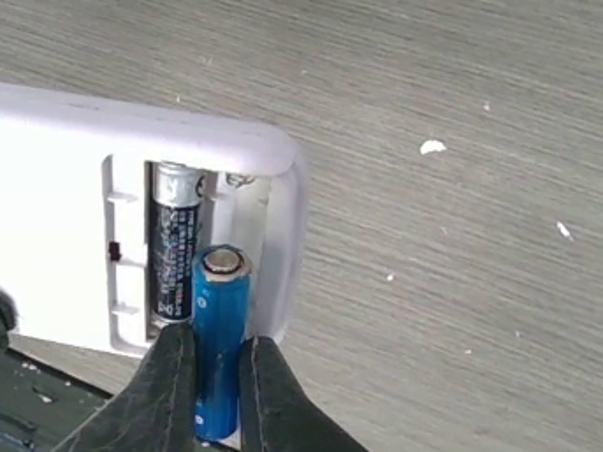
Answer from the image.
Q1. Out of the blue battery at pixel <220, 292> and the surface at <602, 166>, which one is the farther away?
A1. the surface at <602, 166>

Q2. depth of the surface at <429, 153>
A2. Estimated at 331 mm.

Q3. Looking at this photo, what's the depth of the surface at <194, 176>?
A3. It's roughly 131 mm from the lens.

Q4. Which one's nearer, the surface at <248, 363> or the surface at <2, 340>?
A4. The surface at <248, 363>, I think.

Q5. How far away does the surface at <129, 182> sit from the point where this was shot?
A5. It's roughly 130 mm from the lens.

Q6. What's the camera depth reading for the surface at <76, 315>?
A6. Maybe 149 mm.

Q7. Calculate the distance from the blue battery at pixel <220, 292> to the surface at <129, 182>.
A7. 25 mm

